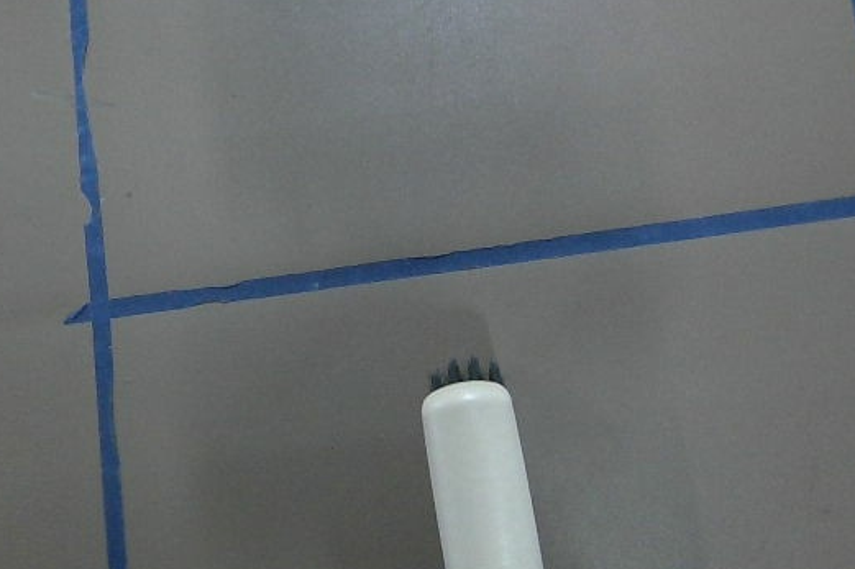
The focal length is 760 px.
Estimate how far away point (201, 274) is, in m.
0.387
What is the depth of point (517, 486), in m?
0.313
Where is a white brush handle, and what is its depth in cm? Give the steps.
Location: (483, 504)
Edges: (436, 505), (527, 490)
Apparent span = √((527 − 436)² + (505 − 490)²) = 92 px
Physical span ≈ 3.8 cm
Depth = focal length × physical span ÷ apparent span = 760 × 3.8 ÷ 92 = 31.4 cm
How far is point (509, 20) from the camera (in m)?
0.389
